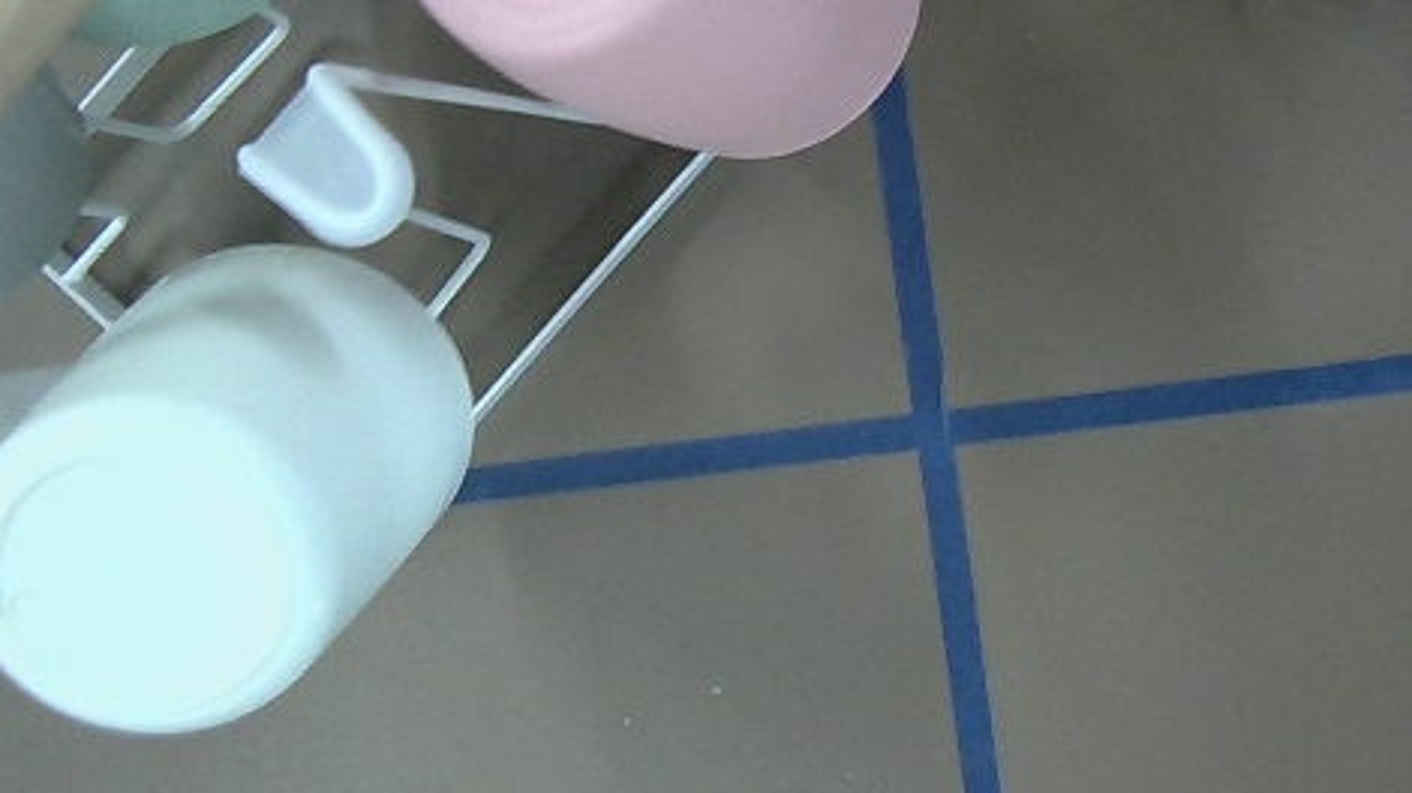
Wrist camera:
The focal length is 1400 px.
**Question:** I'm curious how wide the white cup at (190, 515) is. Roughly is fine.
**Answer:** 6 centimetres

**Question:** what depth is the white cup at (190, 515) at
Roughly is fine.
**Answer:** 21 centimetres

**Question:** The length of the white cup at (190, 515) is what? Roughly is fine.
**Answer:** 10 centimetres

